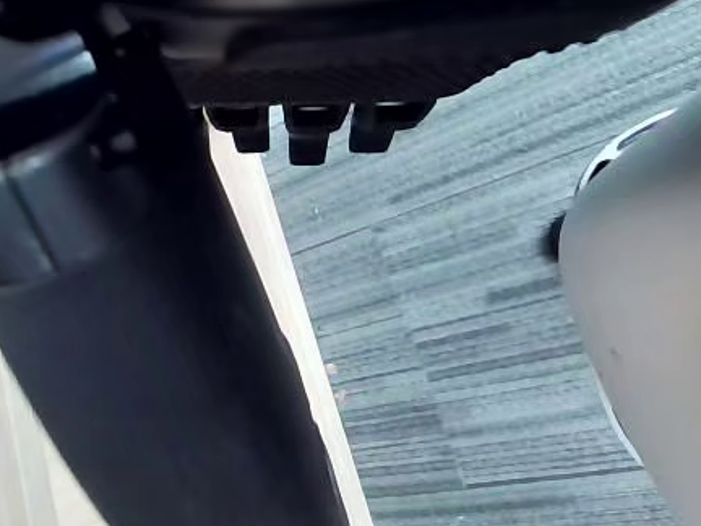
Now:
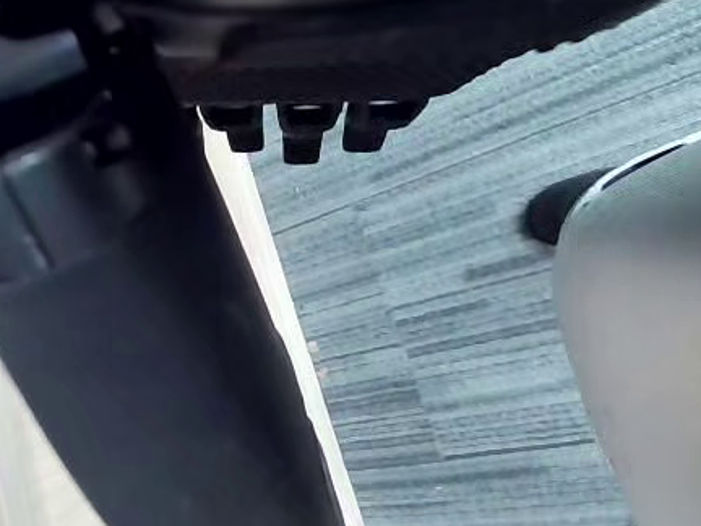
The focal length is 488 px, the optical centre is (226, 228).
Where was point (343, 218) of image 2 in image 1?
[361, 239]
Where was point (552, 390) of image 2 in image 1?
[579, 417]
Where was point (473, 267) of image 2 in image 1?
[494, 289]
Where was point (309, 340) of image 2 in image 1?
[327, 361]
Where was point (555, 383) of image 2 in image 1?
[582, 410]
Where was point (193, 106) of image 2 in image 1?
on the gripper
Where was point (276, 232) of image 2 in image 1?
[294, 253]
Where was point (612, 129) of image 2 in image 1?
hidden
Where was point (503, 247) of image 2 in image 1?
[526, 270]
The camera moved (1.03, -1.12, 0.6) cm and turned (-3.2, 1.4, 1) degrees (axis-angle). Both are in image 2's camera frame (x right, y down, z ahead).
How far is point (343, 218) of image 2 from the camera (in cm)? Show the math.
Same point in image 1: (361, 239)
Lens distortion: small
Without the rotation = (361, 239) rotated by (3.2, -1.4, -1) degrees = (348, 210)
Disparity in y = 210 - 218 = -8 px, too small to triangulate
Depth: about 63.9 cm
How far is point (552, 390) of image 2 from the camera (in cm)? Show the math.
Same point in image 1: (579, 417)
Lens distortion: small
Without the rotation = (579, 417) rotated by (3.2, -1.4, -1) degrees = (558, 378)
Disparity in y = 378 - 390 = -12 px
Pixels from centre = 378 - 228 = 150 px
Depth = (focal length * move down - pixels from centre * move ahead) / disparity = (488 * (-1.12) - 150 * 0.6) / (-12) = (-546.56 - 90) / (-12) = -636.56 / (-12) = 53.0 cm
